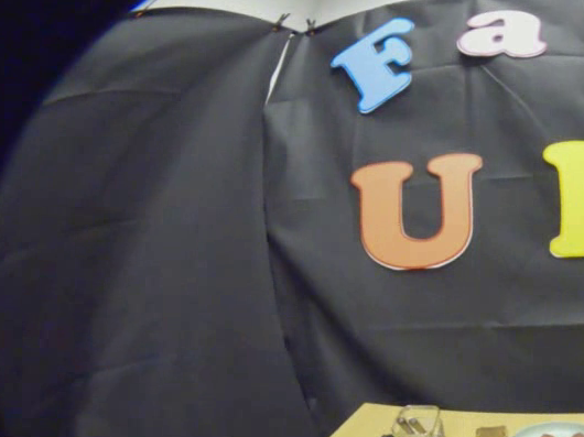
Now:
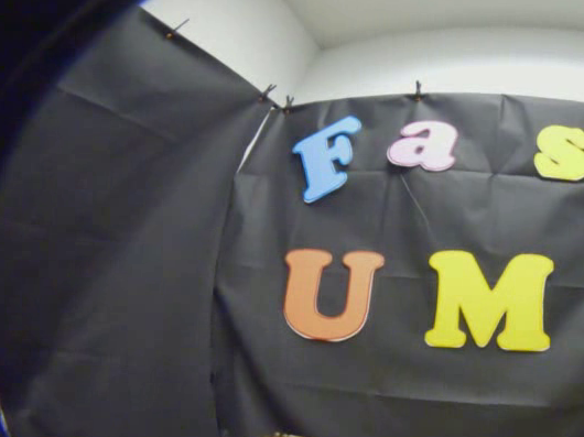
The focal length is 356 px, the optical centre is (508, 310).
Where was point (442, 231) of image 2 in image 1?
[552, 120]
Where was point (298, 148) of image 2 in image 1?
[337, 61]
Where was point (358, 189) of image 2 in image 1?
[429, 87]
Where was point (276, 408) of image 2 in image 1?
[372, 364]
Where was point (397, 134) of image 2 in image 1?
[463, 27]
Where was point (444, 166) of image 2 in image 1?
[535, 52]
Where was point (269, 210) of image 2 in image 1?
[317, 133]
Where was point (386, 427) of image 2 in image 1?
[512, 365]
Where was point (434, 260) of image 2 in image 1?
[549, 153]
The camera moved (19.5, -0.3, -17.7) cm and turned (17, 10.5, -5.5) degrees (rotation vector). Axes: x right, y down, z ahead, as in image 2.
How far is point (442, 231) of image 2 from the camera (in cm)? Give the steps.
Same point in image 1: (552, 120)
Lens distortion: too large to triangulate
Depth by eye ≈ 103.9 cm
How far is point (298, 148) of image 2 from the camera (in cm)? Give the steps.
Same point in image 1: (337, 61)
Lens distortion: too large to triangulate
Depth by eye ≈ 103.0 cm
